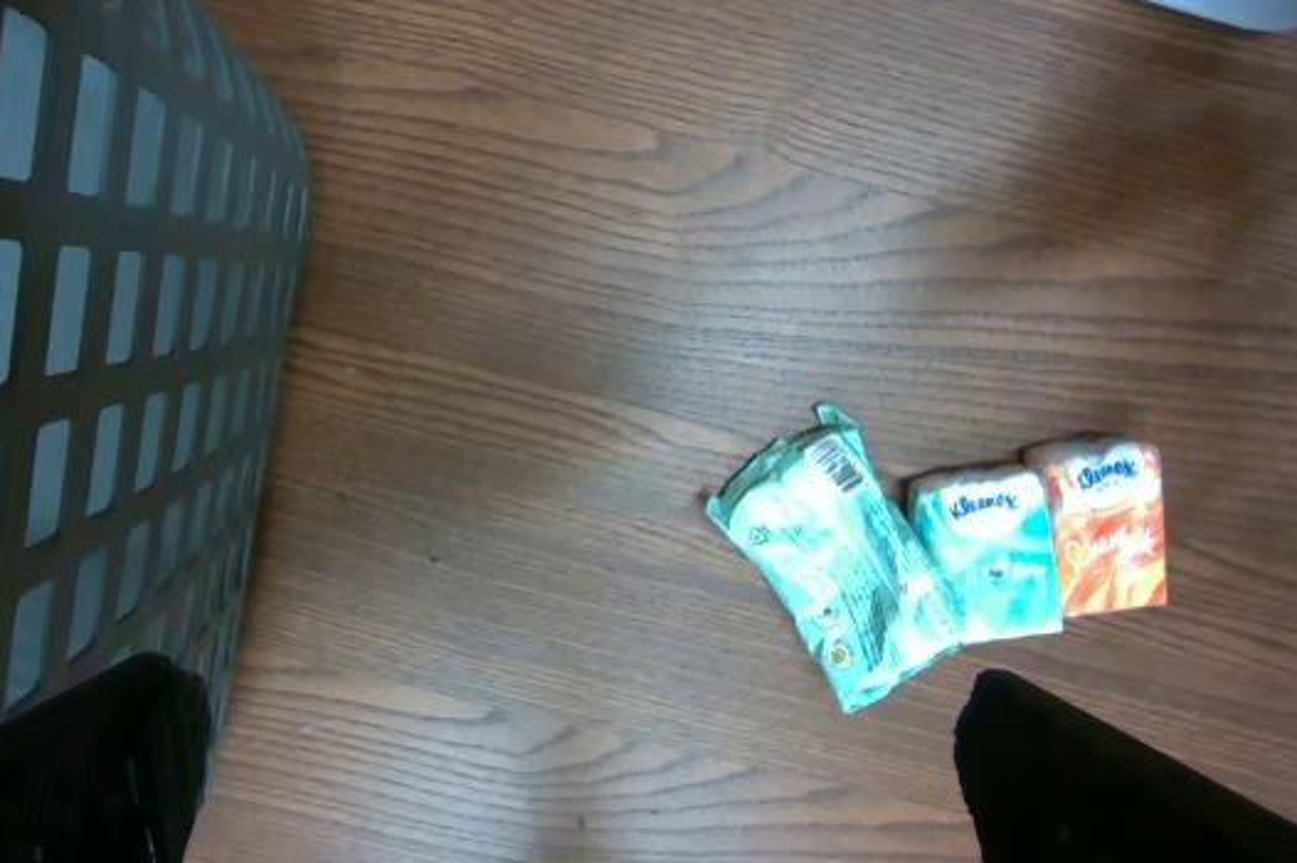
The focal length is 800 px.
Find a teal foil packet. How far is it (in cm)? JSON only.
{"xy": [805, 514], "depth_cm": 35.7}
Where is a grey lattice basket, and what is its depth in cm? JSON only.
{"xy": [131, 176], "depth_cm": 17.5}
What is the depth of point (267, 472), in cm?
38.0
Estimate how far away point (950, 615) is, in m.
0.351
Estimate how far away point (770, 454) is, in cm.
37.0
